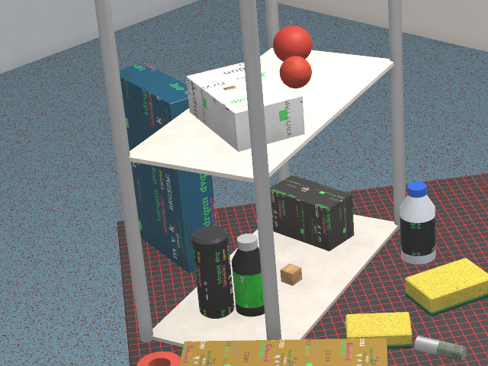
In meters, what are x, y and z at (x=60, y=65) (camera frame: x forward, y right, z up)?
(5.382, -0.791, 0.505)

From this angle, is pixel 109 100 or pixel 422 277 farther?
pixel 422 277

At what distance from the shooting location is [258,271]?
1.836m

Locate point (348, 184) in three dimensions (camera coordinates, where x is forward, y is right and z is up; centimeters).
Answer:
(414.0, 34.5, -0.6)

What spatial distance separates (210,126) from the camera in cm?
177.4

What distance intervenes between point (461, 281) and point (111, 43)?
25.12 inches

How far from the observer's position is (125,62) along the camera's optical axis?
5354 mm

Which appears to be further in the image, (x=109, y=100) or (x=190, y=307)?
(x=190, y=307)

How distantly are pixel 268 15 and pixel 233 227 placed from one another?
36.9 cm

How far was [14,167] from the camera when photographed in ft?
14.671

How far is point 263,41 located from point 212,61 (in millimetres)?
298

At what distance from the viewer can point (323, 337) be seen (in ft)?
5.948

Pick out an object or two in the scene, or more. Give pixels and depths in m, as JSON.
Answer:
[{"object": "battery", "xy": [440, 348], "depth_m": 1.736}, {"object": "block", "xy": [290, 274], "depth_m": 1.929}]

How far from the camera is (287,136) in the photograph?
1724 mm

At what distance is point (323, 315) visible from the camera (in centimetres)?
186.5

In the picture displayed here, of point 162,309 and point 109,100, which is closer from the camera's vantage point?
point 109,100

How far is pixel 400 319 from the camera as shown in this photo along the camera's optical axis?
5.885 ft

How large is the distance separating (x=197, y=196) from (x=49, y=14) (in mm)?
3648
